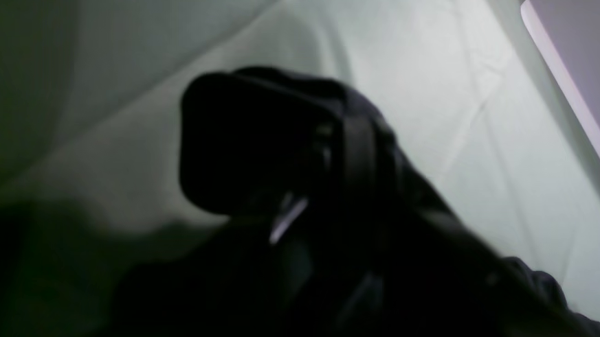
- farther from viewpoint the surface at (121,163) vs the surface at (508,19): surface at (508,19)
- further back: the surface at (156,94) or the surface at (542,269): surface at (542,269)
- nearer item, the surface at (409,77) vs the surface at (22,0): surface at (22,0)
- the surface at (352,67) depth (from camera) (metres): 0.36
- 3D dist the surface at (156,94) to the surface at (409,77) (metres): 0.26
